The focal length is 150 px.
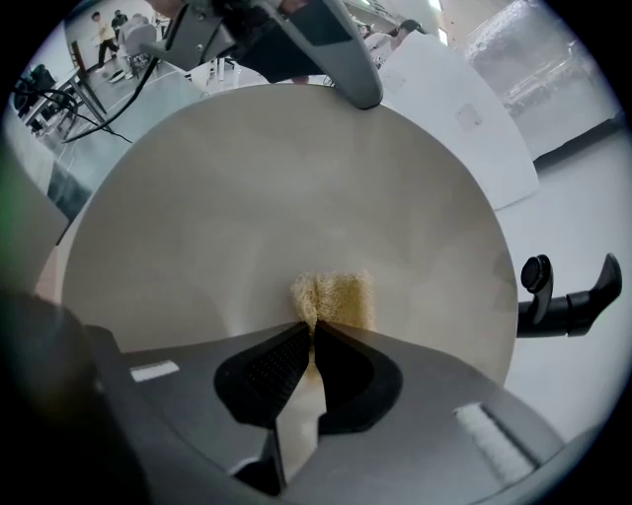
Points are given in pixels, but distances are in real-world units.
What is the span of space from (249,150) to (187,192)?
0.181 ft

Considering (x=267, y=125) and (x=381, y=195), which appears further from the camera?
(x=381, y=195)

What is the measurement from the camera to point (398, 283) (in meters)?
0.114

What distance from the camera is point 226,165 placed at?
9.1 cm

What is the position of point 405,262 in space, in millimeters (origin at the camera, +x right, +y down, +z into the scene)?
(77, 13, 115)

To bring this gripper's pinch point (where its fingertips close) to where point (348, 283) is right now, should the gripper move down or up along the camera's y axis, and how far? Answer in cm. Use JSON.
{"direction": "up", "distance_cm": 2.6}

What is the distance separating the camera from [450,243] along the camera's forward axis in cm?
10.7

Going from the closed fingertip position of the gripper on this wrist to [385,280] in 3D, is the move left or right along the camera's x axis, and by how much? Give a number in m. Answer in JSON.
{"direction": "right", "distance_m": 0.065}

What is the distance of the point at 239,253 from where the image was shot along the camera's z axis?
0.098 meters

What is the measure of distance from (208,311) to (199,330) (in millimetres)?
22

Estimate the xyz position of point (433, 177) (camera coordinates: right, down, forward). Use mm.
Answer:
(104, -63, 103)

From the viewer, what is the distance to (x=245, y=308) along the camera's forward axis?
9.8cm

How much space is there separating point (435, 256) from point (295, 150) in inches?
5.84

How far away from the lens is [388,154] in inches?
4.16

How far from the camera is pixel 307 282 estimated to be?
0.368 feet

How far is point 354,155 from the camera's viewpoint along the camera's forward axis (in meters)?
0.108

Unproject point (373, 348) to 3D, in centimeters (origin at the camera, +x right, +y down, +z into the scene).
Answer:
(3.0, 5.1, 6.4)

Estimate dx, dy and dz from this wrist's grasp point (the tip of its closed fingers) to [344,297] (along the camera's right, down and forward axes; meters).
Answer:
(0.030, -0.015, 0.005)

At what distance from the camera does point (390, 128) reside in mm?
94

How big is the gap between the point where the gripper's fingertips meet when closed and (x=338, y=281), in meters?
0.037

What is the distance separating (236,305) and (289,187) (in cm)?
9.5

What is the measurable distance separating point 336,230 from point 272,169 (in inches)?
2.61

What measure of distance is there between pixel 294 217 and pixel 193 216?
3.00 inches
